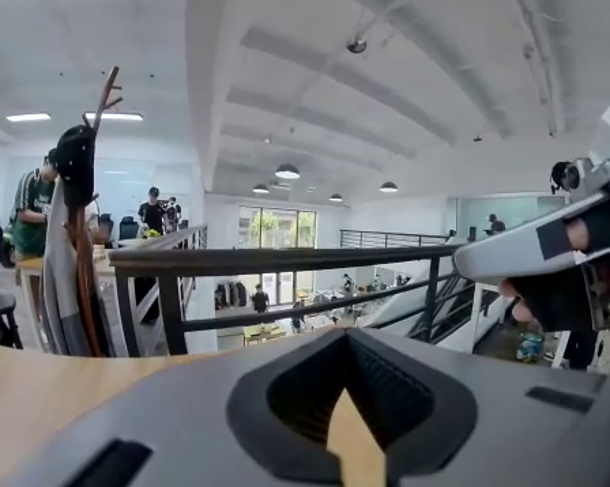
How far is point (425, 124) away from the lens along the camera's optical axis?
363.4 centimetres

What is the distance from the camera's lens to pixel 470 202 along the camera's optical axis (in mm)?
4876

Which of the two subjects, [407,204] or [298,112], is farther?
[407,204]

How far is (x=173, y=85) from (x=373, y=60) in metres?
3.356

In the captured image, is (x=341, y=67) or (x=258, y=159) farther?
(x=258, y=159)

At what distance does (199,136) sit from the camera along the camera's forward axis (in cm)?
226.0

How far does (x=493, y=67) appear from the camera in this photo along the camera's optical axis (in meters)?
1.592

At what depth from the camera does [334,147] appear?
538.2cm

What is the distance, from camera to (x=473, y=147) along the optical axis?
390.5 centimetres

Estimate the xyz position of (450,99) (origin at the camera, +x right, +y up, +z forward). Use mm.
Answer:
(2628, 2733, 2729)

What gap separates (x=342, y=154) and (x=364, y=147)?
711 millimetres

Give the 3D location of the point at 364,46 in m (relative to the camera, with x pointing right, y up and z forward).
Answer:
(0.464, 1.817, 1.369)

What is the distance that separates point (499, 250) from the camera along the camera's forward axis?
8.4cm

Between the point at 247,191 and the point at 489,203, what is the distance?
744.3 cm

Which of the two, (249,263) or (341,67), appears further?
(341,67)

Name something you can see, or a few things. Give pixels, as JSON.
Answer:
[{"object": "wooden coat stand", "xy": [79, 226]}]

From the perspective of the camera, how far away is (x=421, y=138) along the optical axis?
4.427 m

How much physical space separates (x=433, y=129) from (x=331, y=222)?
173.69 inches
